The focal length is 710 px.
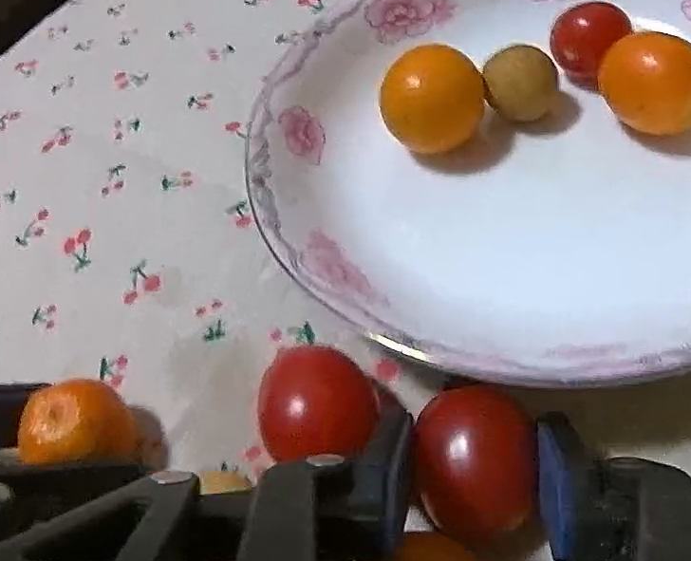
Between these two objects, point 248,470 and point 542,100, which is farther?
point 542,100

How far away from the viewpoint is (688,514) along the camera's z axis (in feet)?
0.249

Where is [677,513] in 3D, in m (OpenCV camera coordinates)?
(0.040, 0.029, 0.077)

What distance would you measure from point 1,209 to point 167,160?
8.3cm

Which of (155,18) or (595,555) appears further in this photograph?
(155,18)

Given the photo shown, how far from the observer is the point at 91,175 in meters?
0.275

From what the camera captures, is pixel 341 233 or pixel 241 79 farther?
pixel 241 79

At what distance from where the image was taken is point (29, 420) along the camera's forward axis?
0.181m

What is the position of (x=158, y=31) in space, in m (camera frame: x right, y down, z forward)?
(-0.096, -0.121, 0.330)

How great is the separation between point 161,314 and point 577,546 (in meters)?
0.163

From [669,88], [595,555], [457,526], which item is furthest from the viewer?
[669,88]

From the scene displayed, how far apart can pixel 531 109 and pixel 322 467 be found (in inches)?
5.85

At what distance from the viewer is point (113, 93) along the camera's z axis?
1.001ft

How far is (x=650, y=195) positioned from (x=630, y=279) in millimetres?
32

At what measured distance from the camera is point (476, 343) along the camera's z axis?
0.563ft

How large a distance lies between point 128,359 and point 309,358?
0.077 m

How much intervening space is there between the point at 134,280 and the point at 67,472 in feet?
0.297

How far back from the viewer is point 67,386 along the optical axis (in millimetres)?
187

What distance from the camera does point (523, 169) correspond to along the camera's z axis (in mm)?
215

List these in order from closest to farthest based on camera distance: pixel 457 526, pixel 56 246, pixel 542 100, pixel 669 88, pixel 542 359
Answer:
pixel 457 526 → pixel 542 359 → pixel 669 88 → pixel 542 100 → pixel 56 246

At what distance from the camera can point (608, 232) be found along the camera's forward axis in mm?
193

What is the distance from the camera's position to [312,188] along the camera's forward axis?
0.702ft

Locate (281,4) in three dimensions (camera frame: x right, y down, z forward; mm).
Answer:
(-34, -130, 319)
